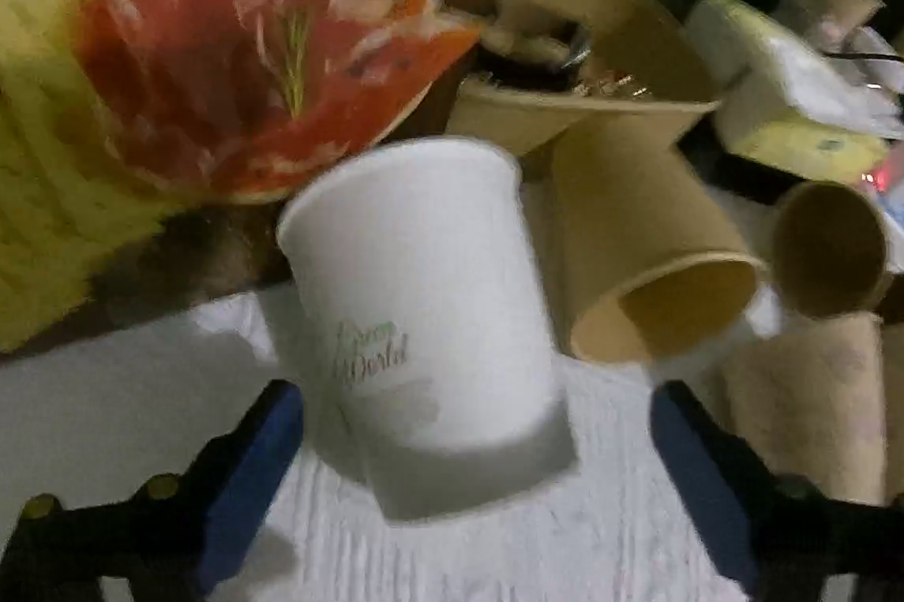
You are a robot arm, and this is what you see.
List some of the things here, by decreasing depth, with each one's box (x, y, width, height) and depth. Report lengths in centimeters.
- brown paper cup: [771, 181, 119, 137], 20.9 cm
- brown paper cup: [723, 313, 162, 191], 13.8 cm
- brown paper cup: [551, 116, 211, 247], 13.3 cm
- white paper cup: [278, 137, 298, 383], 11.3 cm

